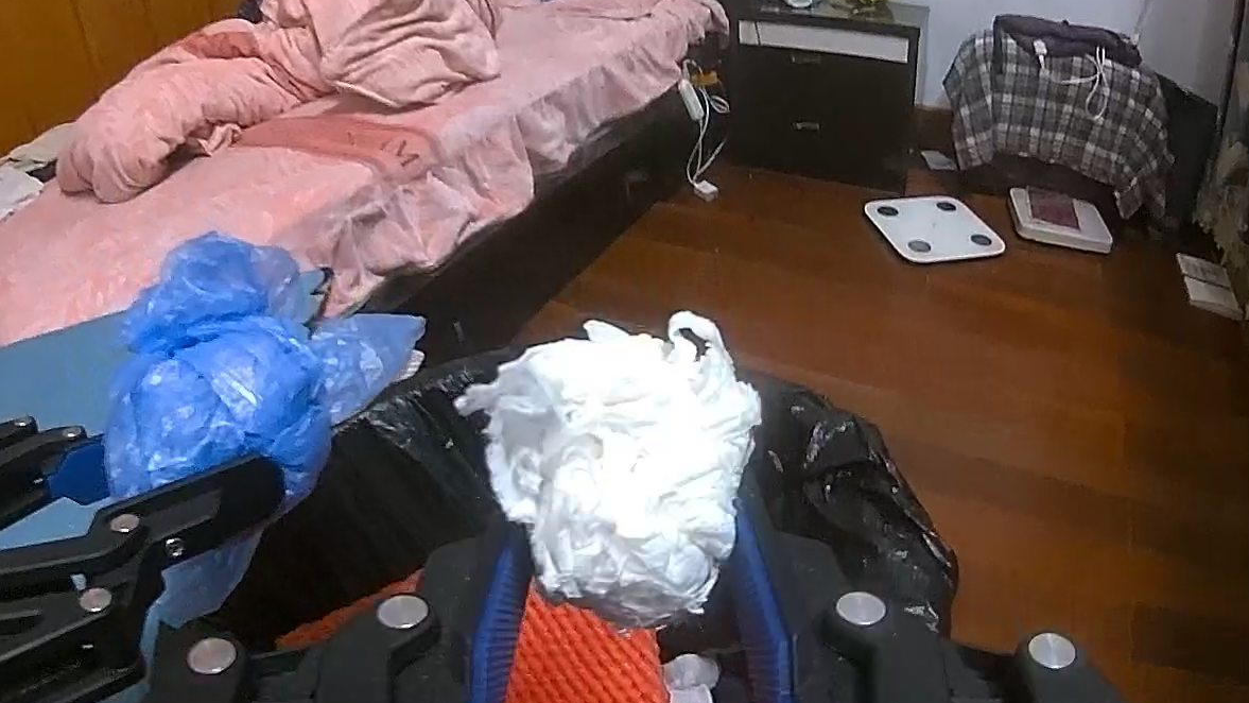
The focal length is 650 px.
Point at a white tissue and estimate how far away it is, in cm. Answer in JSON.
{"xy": [619, 442], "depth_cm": 10.1}
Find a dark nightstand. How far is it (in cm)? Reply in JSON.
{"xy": [826, 78], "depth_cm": 155.9}
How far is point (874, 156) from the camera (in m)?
1.62
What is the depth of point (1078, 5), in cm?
136.7
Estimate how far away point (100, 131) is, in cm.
87.3
